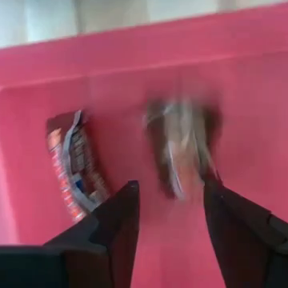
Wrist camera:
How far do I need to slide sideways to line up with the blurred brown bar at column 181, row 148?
Should be 1.1 cm to the right.
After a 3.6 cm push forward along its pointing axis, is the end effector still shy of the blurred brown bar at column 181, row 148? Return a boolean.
true
